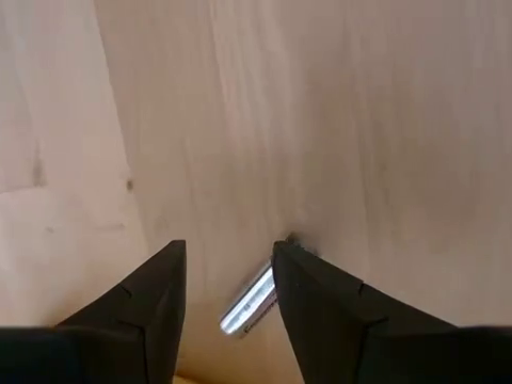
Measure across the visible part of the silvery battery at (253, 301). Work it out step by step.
Real size ≈ 1.3 cm
Opposite edges: (242, 292), (265, 311)
Size in the image = √((265 - 242)² + (311 - 292)²) = 30 px
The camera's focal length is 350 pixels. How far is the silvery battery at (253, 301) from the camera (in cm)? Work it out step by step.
Depth = focal length · real size / size in the image = 350 · 1.3 / 30 = 15.2 cm
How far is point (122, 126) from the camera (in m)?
0.146
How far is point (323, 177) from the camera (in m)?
0.125
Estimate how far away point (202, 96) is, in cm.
13.3
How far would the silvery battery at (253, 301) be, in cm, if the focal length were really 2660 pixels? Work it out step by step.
Depth = focal length · real size / size in the image = 2660 · 1.3 / 30 = 115.3 cm
